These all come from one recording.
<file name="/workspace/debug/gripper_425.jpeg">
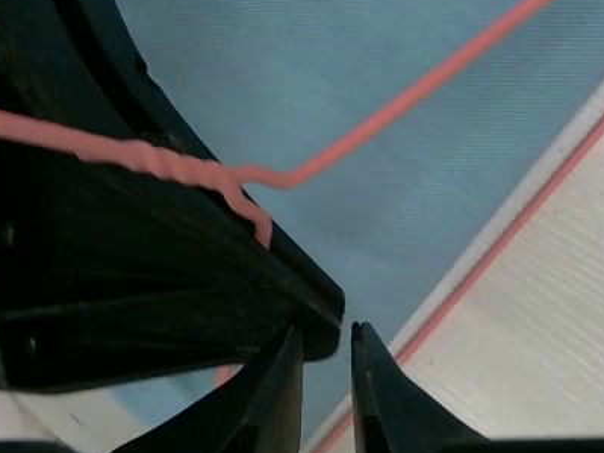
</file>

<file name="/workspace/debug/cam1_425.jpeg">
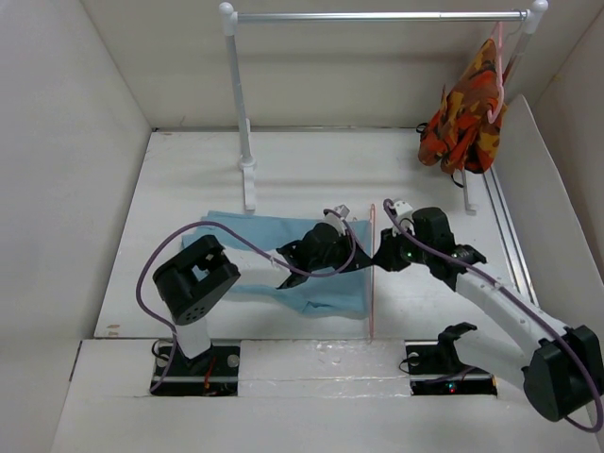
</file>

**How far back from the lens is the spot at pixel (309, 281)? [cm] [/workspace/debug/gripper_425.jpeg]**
approx. 15.5 centimeters

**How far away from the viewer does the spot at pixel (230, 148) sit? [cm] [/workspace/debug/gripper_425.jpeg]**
approx. 25.7 centimeters

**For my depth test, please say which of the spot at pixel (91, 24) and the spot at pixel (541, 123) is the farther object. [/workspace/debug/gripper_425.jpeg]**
the spot at pixel (541, 123)

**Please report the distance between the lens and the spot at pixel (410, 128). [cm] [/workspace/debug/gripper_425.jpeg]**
approx. 22.6 centimeters

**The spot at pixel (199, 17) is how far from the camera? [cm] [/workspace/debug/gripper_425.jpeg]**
approx. 25.3 centimeters

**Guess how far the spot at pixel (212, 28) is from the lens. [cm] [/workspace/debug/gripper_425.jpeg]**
approx. 25.3 centimeters

